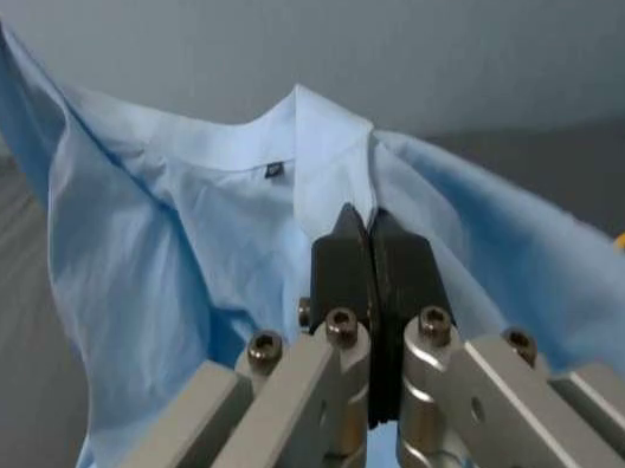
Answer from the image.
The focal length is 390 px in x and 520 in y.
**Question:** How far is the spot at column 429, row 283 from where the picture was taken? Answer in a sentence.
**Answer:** The depth of the spot at column 429, row 283 is 10.5 centimetres.

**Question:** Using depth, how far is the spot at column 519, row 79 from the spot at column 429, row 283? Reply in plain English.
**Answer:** Straight-line distance, the spot at column 519, row 79 to the spot at column 429, row 283: 49.1 centimetres.

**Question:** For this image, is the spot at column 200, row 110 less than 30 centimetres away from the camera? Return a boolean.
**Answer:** False

